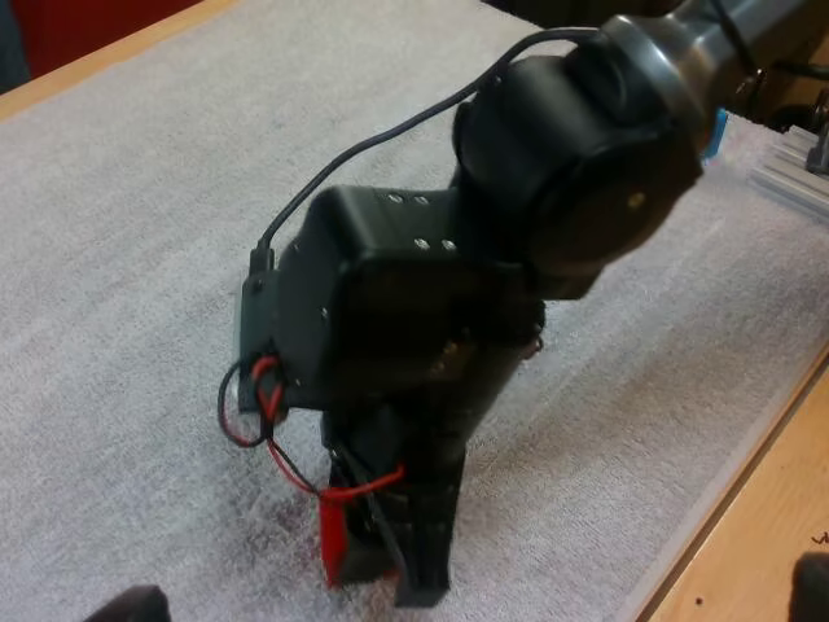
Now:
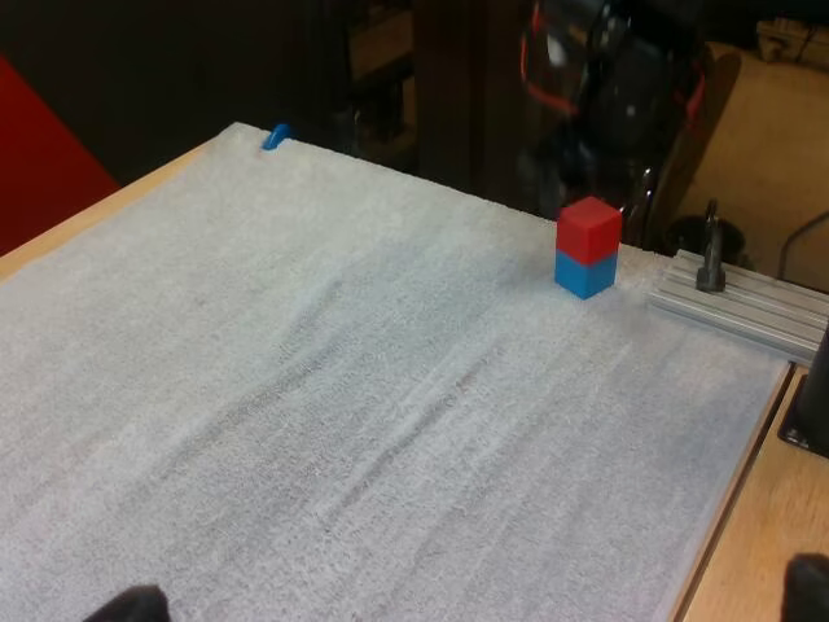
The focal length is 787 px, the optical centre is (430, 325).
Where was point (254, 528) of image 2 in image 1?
hidden
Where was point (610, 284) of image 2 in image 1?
[712, 155]
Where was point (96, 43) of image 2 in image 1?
out of view
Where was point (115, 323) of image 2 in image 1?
[193, 136]
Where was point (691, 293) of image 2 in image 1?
[798, 173]
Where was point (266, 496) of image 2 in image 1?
hidden
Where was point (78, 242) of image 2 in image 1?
[160, 50]
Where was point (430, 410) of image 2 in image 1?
hidden
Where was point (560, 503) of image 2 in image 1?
[624, 370]
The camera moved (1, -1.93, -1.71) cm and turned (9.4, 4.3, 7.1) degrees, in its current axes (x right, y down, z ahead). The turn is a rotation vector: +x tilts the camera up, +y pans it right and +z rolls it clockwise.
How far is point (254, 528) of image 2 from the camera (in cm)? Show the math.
Match in image 1: hidden, so can't triangulate
Estimated depth ≈ 54.6 cm
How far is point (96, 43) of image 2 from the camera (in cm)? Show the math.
Match in image 1: out of view, so can't triangulate
Estimated depth ≈ 110.2 cm
